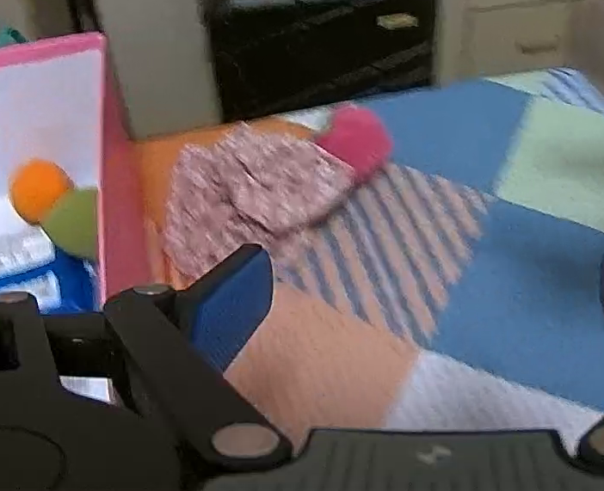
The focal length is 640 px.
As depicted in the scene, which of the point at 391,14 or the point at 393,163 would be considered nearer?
the point at 393,163

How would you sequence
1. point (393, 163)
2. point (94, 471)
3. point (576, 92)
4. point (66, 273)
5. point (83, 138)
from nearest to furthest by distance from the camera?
point (94, 471) → point (66, 273) → point (83, 138) → point (393, 163) → point (576, 92)

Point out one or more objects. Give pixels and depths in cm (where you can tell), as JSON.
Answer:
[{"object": "green ball", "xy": [75, 220], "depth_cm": 33.8}, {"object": "pink box", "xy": [114, 125]}, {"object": "patchwork bedspread", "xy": [509, 263], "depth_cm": 35.3}, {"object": "orange ball", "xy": [38, 187], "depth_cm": 36.6}, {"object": "floral cloth", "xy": [251, 190], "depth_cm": 35.4}, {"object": "black suitcase", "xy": [324, 31], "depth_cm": 88.6}]

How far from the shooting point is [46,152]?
384 millimetres

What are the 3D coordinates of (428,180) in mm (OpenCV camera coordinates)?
(80, -41, 402)

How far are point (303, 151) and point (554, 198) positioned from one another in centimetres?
16.1

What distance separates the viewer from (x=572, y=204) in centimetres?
37.9

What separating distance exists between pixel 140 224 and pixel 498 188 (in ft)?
0.729

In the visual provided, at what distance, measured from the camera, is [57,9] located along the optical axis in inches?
48.15

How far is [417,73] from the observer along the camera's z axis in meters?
0.957

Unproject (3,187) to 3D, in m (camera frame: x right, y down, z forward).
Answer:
(-0.201, -0.028, 0.397)

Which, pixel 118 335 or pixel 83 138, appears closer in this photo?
pixel 118 335

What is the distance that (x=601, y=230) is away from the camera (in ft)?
1.186

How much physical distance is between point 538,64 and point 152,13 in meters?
0.824

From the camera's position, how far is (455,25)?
118.7 cm

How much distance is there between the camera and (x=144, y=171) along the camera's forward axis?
0.426 m

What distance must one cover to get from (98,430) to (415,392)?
25.8cm

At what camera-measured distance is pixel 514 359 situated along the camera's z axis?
1.030 feet
